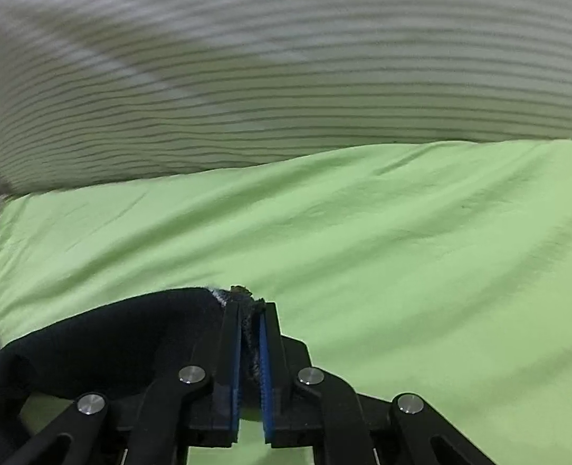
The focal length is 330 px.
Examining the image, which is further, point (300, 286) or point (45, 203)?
point (45, 203)

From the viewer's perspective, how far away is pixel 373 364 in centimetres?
18.6

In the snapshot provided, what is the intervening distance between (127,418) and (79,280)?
0.280 metres

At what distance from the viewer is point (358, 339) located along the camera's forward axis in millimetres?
197

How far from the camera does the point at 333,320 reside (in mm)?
208

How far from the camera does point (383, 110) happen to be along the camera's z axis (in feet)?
0.730

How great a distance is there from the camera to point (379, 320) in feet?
0.657

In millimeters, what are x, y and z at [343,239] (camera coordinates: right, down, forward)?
(42, 5, 230)

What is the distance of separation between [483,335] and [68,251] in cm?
40.0

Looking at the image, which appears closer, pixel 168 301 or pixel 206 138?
pixel 168 301

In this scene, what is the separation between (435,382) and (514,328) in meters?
0.067

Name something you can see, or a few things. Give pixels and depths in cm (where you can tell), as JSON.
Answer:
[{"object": "pants", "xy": [124, 340], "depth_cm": 14.8}, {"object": "large white striped bolster", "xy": [303, 38]}]

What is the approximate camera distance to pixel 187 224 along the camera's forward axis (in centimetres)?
26.5

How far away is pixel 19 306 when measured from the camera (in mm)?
294

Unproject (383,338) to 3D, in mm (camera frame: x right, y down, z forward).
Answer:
(64, 68, 194)

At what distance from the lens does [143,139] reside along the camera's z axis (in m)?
0.275

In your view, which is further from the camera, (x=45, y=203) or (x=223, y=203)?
(x=45, y=203)

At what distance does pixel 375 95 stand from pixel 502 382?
21.3 cm
